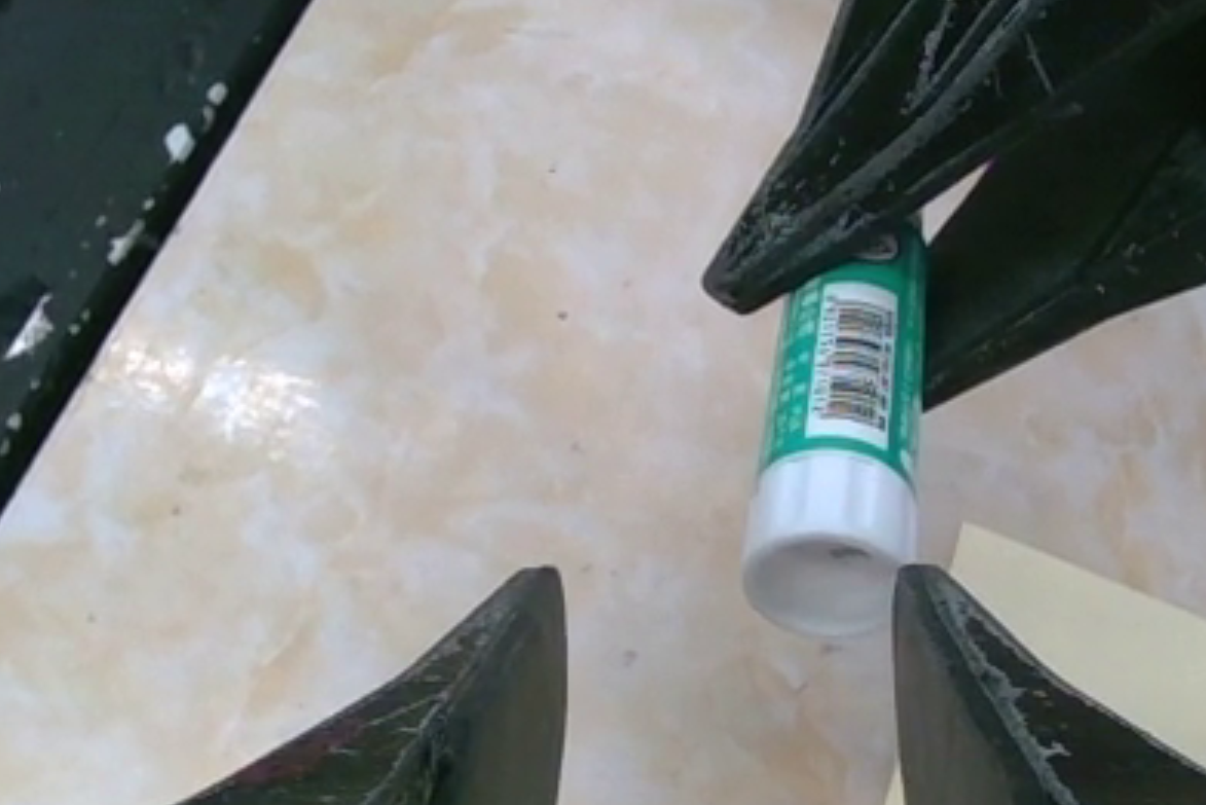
Would you mind estimating how wide the small white cap seen at (834,513) is? Give it in centimeters. Answer: 1.8
Could you estimate how far the small white cap seen at (834,513) is from the camera? Give it in centimeters. Answer: 14.3
